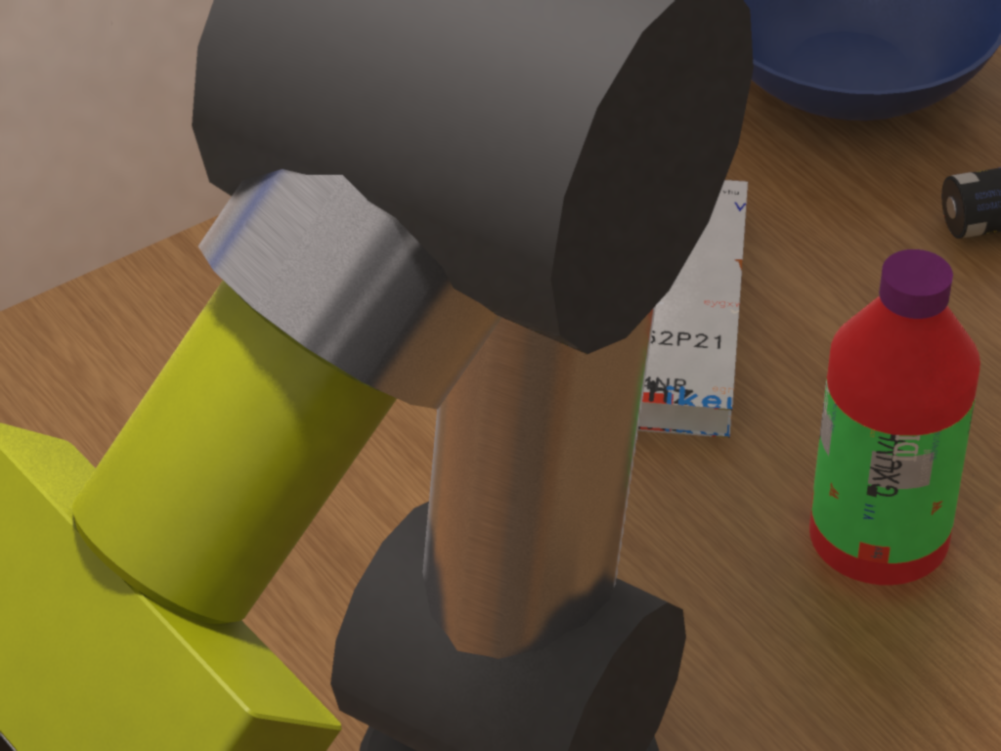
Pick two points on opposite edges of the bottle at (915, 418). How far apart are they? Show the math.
True span ≈ 6.4 cm
Endpoints: (823, 407), (970, 426)
Span in pixels = √((970 − 823)² + (426 − 407)²) = 148 px
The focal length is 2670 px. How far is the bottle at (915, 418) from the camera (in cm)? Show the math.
Distance from the camera = focal length × true span ÷ span in pixels = 2670 × 6.4 ÷ 148 = 115.5 cm
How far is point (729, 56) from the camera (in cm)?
66.2
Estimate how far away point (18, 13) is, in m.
1.50
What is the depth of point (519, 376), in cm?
93.0
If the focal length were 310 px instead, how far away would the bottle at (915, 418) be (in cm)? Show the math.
Distance from the camera = focal length × true span ÷ span in pixels = 310 × 6.4 ÷ 148 = 13.4 cm
